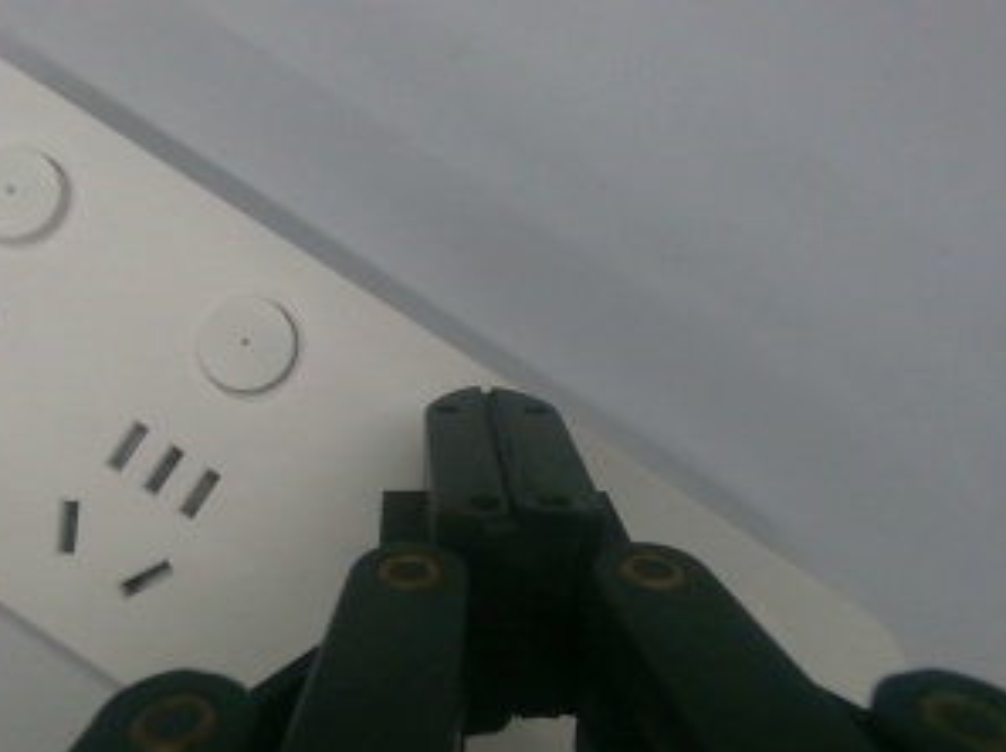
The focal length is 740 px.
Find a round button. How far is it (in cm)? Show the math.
Position in the image: (245, 337)
Opposite edges: (198, 345), (296, 345)
Span in the image = 296 - 198 = 98 px
Actual span ≈ 1.4 cm
Distance from the camera = focal length · actual span / span in the image = 740 · 1.4 / 98 = 10.6 cm
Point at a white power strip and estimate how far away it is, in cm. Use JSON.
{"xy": [5, 330], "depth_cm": 10.8}
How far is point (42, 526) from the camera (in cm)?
10.5
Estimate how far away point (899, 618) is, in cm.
14.0
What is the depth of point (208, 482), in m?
0.11
